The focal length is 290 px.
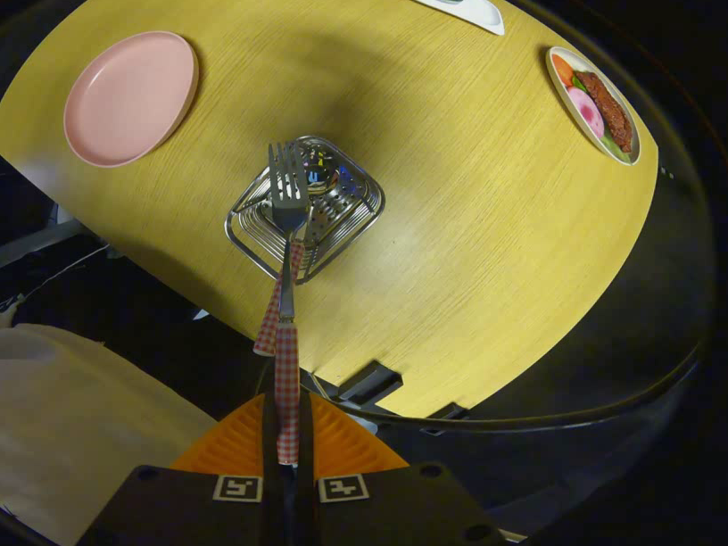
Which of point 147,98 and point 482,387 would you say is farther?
point 482,387

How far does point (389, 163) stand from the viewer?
0.25 m

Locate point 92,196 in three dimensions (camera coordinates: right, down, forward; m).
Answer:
(-0.325, -0.119, 0.234)

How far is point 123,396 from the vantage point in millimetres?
156

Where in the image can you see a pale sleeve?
[52,416]

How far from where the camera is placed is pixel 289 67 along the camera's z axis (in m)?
0.21

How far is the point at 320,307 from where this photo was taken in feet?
1.01

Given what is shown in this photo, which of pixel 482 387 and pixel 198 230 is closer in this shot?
pixel 198 230

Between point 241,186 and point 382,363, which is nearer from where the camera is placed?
point 241,186

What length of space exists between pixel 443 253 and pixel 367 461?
0.803 ft

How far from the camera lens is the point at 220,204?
0.26m

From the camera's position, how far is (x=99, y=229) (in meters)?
0.25

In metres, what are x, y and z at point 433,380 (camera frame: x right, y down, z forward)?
(0.100, 0.161, 0.363)

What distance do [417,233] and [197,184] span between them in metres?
0.23

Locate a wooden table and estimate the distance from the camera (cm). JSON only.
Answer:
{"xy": [444, 219], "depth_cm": 27.7}

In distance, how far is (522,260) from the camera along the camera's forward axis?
298mm

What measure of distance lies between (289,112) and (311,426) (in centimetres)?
27.8

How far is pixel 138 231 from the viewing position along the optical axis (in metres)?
0.26

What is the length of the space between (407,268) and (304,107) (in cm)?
20.5
